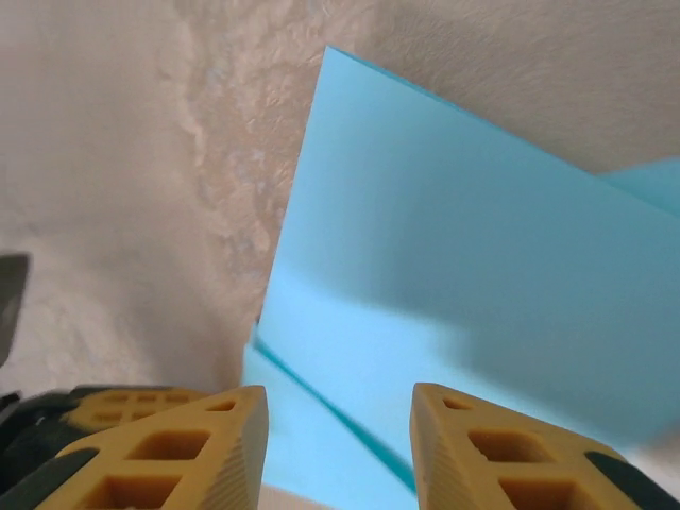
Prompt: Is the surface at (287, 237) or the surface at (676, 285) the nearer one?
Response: surface at (676, 285)

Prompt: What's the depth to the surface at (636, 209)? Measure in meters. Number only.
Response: 0.077

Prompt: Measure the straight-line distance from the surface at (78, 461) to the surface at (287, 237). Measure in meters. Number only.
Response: 0.083

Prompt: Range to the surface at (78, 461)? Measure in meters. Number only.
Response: 0.061

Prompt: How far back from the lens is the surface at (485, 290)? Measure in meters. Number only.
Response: 0.100

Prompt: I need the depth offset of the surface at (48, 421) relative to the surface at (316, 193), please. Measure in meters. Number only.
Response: 0.027

